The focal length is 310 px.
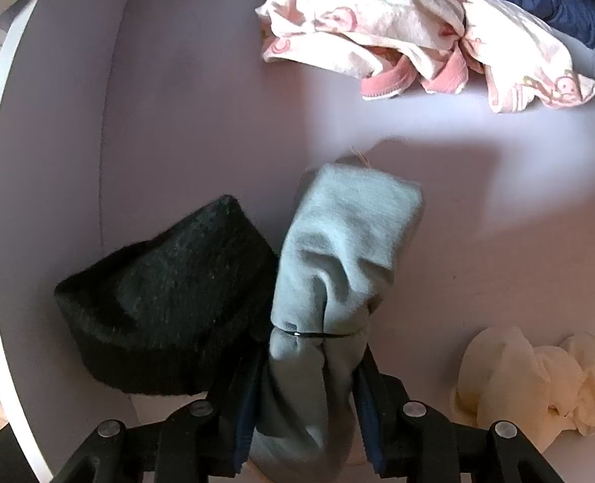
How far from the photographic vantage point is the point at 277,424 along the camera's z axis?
0.09 meters

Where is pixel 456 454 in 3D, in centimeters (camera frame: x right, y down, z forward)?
(3.8, 5.0, 5.3)

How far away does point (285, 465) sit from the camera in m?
0.08

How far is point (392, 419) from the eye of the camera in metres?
0.07

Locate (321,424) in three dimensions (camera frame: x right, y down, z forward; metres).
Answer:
(0.007, 0.056, 0.083)

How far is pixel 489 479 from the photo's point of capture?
47 millimetres

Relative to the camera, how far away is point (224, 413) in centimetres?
7.3

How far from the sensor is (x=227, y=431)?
0.225 feet

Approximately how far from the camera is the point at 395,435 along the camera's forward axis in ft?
0.22

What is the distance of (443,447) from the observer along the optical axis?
5.6 cm

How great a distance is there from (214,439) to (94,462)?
3.4 cm
